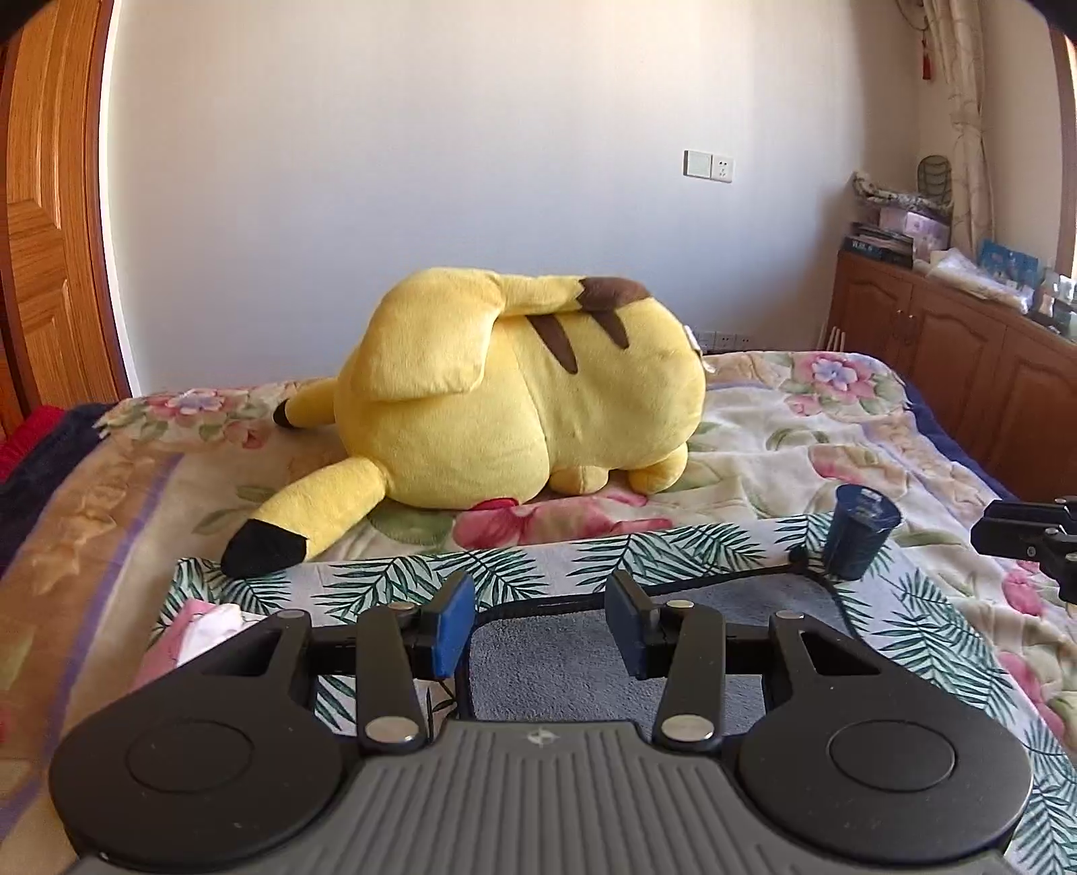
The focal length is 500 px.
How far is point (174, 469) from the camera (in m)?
0.473
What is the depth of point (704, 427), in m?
0.654
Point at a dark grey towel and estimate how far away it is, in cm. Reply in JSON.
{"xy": [532, 666], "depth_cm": 30.0}
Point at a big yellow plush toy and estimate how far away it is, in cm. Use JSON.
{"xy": [480, 387], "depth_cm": 44.3}
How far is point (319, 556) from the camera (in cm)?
39.7
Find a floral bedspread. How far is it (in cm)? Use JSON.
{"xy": [794, 427], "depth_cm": 67.4}
